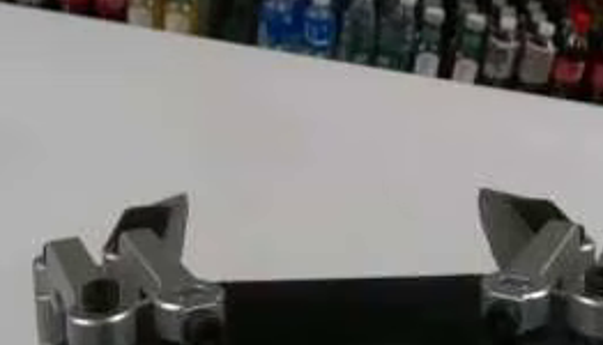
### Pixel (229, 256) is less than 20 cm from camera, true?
no

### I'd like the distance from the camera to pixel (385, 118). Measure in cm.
54.8 cm

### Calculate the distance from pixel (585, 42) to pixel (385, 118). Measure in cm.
102.7 cm

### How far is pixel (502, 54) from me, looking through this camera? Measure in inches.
56.3 in

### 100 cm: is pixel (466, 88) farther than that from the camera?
no

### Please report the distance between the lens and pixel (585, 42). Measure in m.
1.425 m

